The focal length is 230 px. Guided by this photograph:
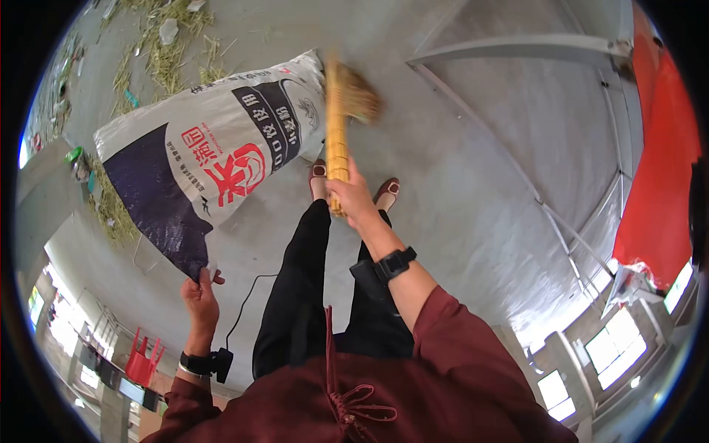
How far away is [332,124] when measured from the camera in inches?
19.23

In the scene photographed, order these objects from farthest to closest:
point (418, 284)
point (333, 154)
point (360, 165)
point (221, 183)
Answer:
point (360, 165) > point (333, 154) > point (221, 183) > point (418, 284)

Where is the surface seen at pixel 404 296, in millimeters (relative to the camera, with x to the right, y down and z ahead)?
(66, 127, 334)

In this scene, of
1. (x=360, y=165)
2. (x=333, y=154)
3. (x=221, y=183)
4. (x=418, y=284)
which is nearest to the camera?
(x=418, y=284)

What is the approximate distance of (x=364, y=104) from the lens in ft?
2.551

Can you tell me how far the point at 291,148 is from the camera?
0.534 m

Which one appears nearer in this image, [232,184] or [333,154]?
[232,184]

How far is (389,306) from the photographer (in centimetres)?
37.2

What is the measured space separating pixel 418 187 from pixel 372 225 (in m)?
0.741

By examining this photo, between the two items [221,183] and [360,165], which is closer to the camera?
[221,183]

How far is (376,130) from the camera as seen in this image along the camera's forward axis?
0.870m

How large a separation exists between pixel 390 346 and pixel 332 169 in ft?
1.310

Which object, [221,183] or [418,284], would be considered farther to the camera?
[221,183]

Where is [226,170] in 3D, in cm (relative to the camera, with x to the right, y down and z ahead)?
(-25.9, -8.5, 37.3)

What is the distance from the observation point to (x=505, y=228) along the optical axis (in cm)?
130.1

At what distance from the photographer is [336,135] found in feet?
1.518

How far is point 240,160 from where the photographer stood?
0.392 metres

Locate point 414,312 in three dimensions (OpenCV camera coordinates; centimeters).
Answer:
(8.1, 15.1, 32.1)

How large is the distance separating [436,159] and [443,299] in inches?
31.51

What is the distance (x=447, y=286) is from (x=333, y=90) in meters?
1.417

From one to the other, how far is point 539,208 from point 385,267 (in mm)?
1490

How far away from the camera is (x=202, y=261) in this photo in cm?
30.6

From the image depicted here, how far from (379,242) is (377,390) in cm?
22.9
